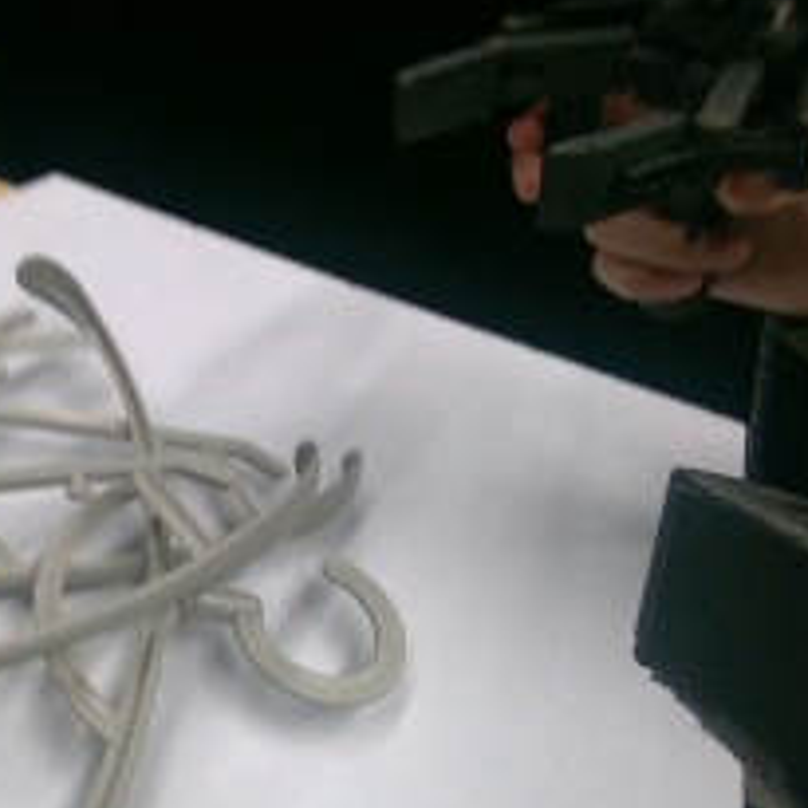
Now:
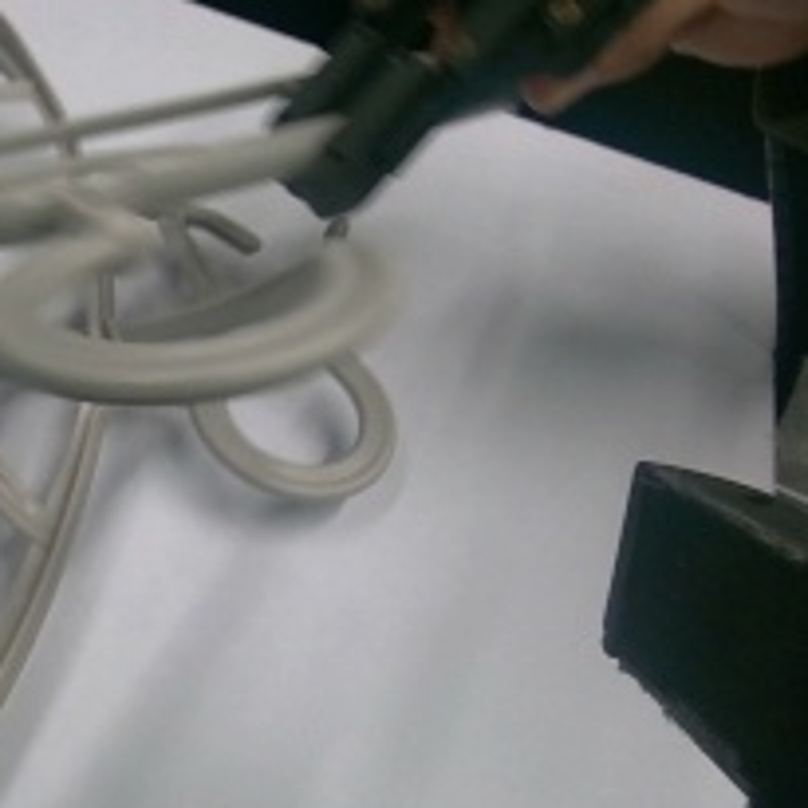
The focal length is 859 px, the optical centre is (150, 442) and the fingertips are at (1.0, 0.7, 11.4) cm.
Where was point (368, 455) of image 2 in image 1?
[385, 662]
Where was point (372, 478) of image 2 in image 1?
[389, 684]
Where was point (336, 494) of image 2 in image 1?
[360, 700]
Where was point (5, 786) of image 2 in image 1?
out of view
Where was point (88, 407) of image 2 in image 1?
[152, 622]
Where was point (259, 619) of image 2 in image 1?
out of view
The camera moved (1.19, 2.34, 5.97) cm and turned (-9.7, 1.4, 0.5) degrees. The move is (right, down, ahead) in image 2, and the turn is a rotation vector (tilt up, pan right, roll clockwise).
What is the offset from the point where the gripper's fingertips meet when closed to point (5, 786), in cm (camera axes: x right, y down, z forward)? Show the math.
Same point in image 1: out of view, so can't triangulate
Depth by eye ≈ 19.3 cm
Right of the camera = (x − centre x) × depth ÷ focal length = (5 − 150) × 19.3 ÷ 859 = -3.3 cm
Down from the camera = (y − centre y) × depth ÷ focal length = (786 − 442) × 19.3 ÷ 859 = 7.7 cm
From the fingertips = (right, down, depth) − fingertips = (-3.3, 7.7, 19.3) − (1.0, 0.7, 11.4) = (-4.3, 7.0, 7.9) cm
Would the fingertips close on that exact spot? no
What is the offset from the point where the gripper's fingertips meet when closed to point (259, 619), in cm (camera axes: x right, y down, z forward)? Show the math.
Same point in image 1: out of view, so can't triangulate
Depth by eye ≈ 23.3 cm
Right of the camera = (x − centre x) × depth ÷ focal length = (259 − 150) × 23.3 ÷ 859 = 3.0 cm
Down from the camera = (y − centre y) × depth ÷ focal length = (619 − 442) × 23.3 ÷ 859 = 4.8 cm
From the fingertips = (right, down, depth) − fingertips = (3.0, 4.8, 23.3) − (1.0, 0.7, 11.4) = (2.0, 4.1, 11.9) cm
Would the fingertips close on that exact spot? no
